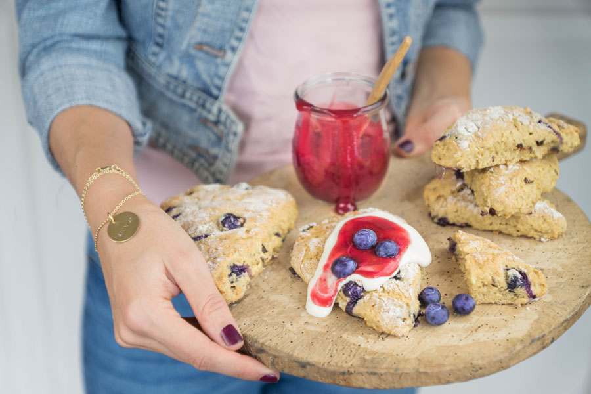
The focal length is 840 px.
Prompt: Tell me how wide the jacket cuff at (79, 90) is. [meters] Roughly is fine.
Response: 0.10 m

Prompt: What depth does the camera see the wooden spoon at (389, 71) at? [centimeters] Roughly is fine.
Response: 64 cm

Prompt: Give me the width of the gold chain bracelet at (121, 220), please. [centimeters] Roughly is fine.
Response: 5 cm

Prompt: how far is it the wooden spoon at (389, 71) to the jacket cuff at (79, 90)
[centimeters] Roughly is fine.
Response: 26 cm

